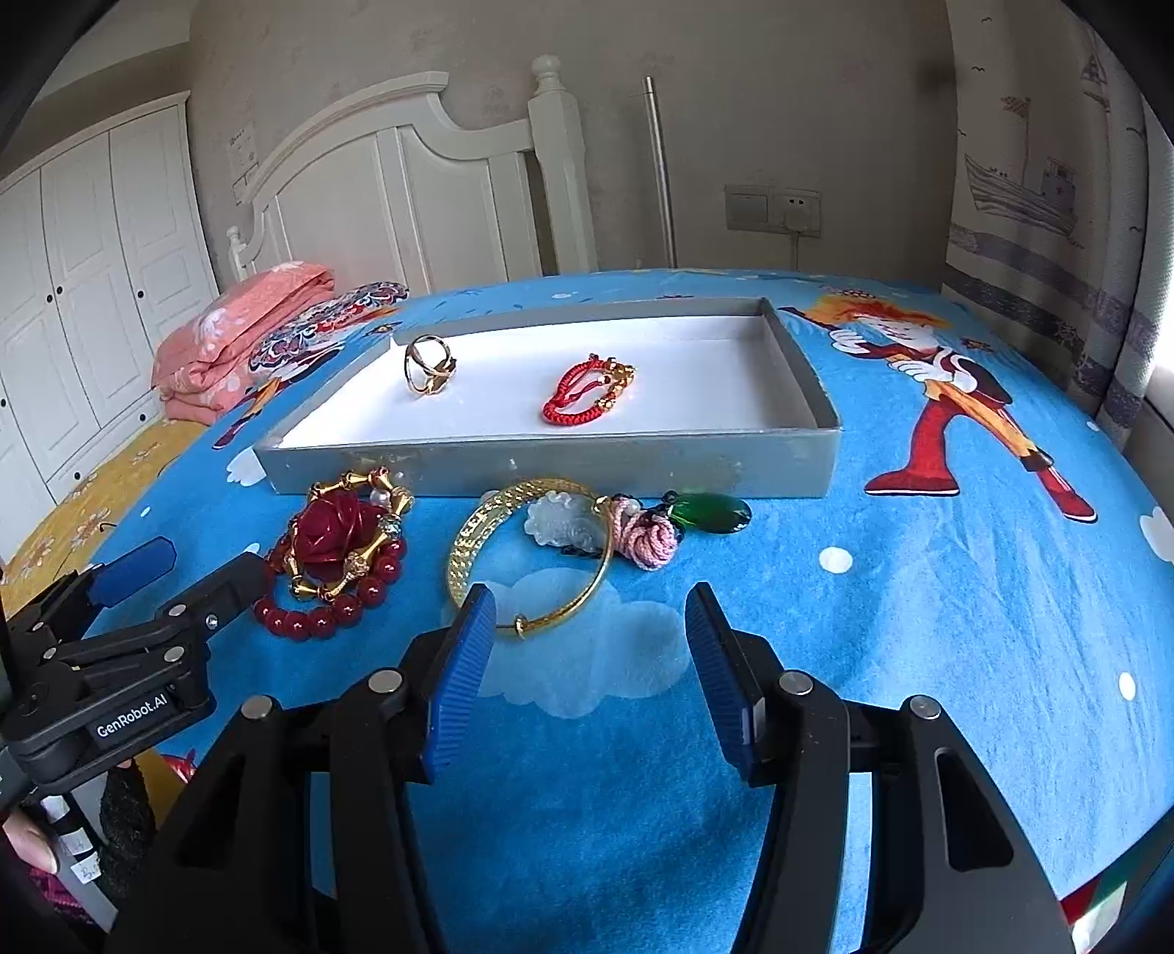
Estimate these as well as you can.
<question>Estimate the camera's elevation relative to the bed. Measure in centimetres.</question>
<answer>12.0 cm.</answer>
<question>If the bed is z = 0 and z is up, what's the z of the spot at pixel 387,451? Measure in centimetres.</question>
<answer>2.8 cm.</answer>
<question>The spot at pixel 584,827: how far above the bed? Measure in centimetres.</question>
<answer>0.0 cm.</answer>
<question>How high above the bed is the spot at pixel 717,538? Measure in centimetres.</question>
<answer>0.0 cm.</answer>
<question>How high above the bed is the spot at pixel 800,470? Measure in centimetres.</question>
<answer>1.5 cm.</answer>
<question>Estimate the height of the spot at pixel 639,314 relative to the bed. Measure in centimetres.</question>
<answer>2.3 cm.</answer>
